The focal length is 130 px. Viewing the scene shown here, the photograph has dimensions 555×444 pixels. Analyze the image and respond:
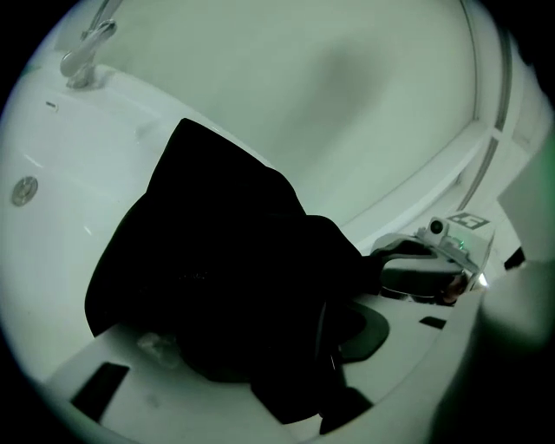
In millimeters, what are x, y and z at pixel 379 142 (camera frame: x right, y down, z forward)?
(468, -368, 468)

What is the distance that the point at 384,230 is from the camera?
766 mm

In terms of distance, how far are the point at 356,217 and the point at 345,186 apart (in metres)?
0.35

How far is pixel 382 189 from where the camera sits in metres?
0.72

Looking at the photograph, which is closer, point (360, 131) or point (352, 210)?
point (360, 131)

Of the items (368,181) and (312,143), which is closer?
(312,143)

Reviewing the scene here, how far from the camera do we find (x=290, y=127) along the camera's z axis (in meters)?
0.39

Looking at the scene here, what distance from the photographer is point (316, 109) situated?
0.35m

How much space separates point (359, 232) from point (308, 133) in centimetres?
74.4

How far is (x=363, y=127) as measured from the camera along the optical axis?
40.9 centimetres

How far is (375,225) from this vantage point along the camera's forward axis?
77.7 cm

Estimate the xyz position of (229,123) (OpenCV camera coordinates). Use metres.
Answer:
(-0.156, -0.307, 0.340)

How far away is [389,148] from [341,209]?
17.50 inches

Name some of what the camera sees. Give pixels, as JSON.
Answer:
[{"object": "bag", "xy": [216, 269]}]

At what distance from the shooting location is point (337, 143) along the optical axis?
1.501 feet

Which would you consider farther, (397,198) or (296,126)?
(397,198)

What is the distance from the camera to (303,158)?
0.49 metres

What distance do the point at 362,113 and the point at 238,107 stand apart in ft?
1.48
